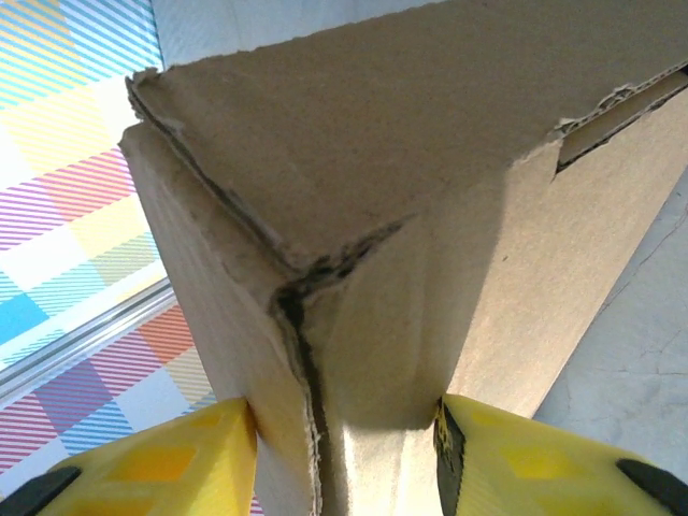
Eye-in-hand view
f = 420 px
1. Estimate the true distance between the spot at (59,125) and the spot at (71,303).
Straight line: 12.8 inches.
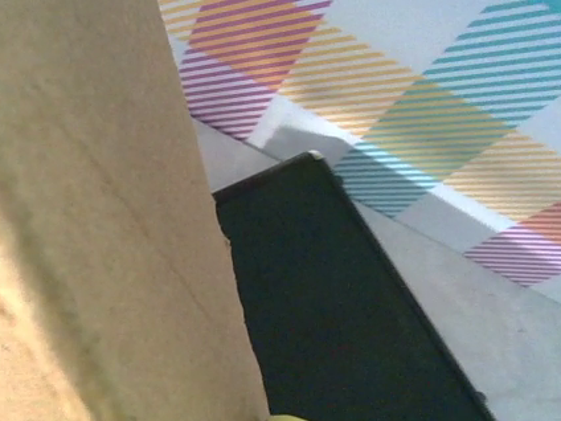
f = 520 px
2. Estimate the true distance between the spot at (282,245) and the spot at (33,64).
Straight line: 14.7 inches.
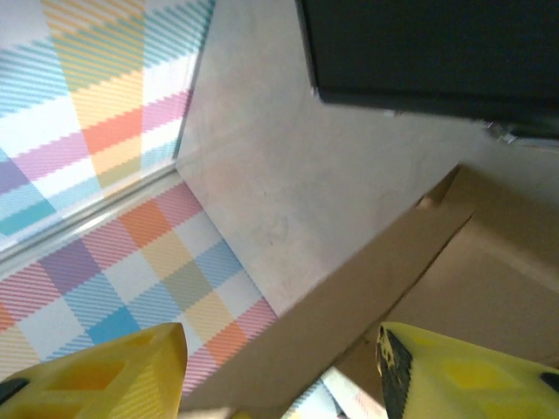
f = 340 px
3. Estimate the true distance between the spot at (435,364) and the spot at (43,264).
Straight line: 32.2 inches.
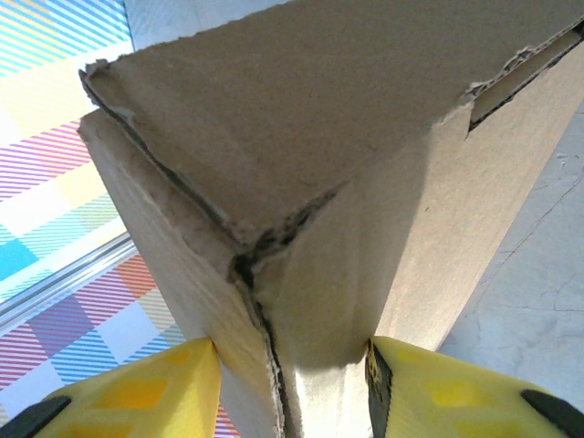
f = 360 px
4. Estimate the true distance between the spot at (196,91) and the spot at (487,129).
Straight line: 2.5 inches.
